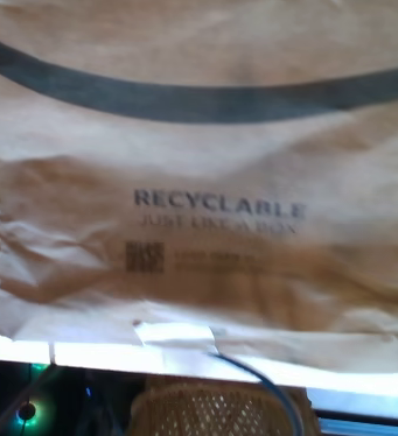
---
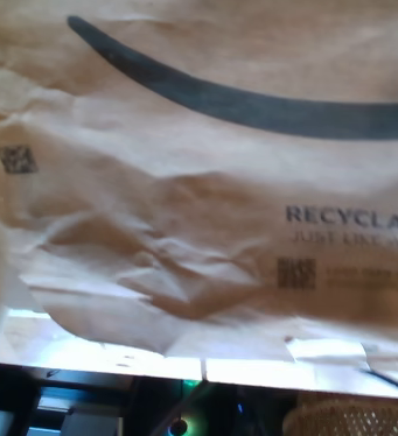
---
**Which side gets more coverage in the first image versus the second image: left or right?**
right

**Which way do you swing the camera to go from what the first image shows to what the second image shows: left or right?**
left

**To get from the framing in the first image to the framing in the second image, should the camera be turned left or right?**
left

